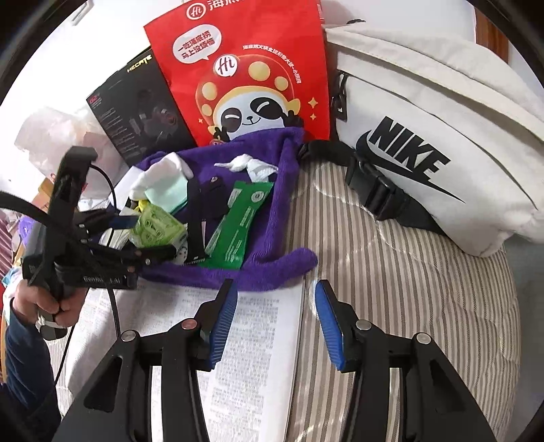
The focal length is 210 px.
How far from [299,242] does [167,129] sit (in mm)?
301

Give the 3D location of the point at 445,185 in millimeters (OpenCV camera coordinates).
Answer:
(158, -43, 146)

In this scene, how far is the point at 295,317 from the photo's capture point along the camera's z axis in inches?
6.95

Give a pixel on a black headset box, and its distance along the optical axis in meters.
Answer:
[139,105], 0.258 meters

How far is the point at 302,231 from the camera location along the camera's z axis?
23.0 centimetres

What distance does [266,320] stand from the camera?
7.11 inches

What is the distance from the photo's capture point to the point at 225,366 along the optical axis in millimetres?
162

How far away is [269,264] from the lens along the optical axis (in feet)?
0.544

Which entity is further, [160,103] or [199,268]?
[160,103]

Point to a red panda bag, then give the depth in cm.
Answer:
(252,78), 21.7 cm

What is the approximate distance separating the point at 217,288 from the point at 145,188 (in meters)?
0.188

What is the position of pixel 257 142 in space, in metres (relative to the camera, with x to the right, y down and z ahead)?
(-0.027, -0.125, 0.278)

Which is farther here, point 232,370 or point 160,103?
point 160,103

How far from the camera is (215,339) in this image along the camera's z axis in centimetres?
7.2

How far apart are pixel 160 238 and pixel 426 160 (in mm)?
292

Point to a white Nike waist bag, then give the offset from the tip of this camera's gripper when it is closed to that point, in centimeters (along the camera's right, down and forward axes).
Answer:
[435, 135], offset (14.1, -12.2, 0.5)

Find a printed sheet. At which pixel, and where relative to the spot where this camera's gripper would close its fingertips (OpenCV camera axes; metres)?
[258, 340], offset (-0.017, 0.062, 0.042)

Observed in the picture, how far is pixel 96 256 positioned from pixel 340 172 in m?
0.299

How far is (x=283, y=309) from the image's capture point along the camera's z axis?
0.184 m

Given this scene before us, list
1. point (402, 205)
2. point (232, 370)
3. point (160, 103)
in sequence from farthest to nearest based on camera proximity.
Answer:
1. point (160, 103)
2. point (402, 205)
3. point (232, 370)

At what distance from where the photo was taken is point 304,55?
7.20 inches
